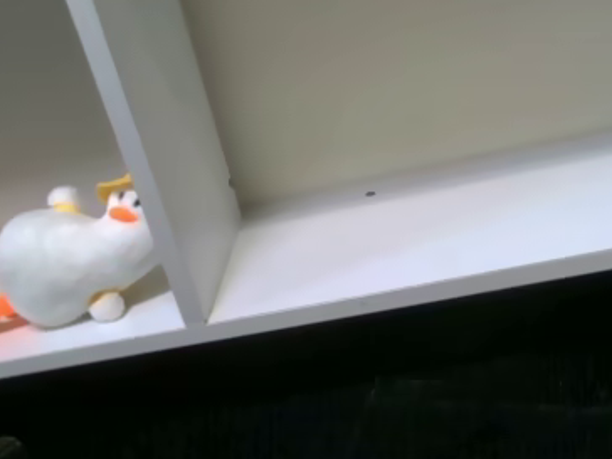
> If the gripper swept sideways toward the white plush duck, which of its sides, left or right, would the gripper reach last, as seen from the camera?
A: right
B: left
B
> If the two vertical halves of the frame changed places, would the white plush duck be found to the right of the centre line?
A: no
B: yes
B
